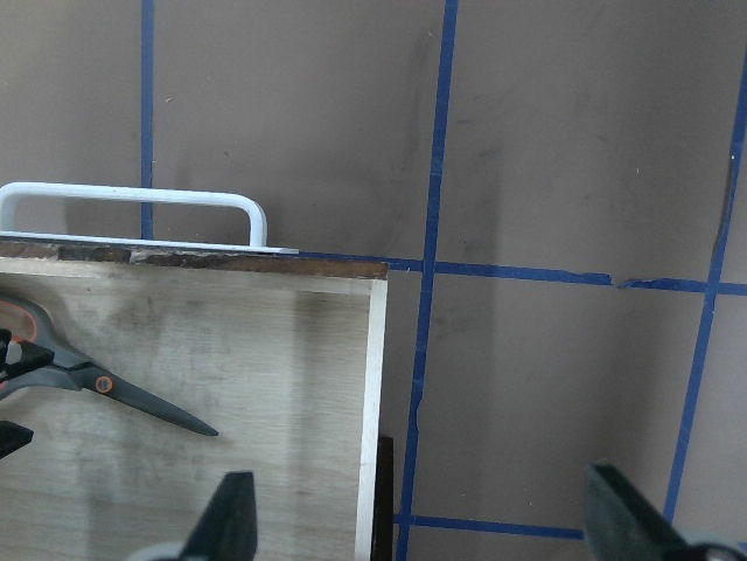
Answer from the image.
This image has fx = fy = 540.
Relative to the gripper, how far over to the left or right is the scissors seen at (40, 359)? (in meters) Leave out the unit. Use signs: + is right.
-0.213
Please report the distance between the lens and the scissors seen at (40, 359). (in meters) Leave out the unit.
0.321
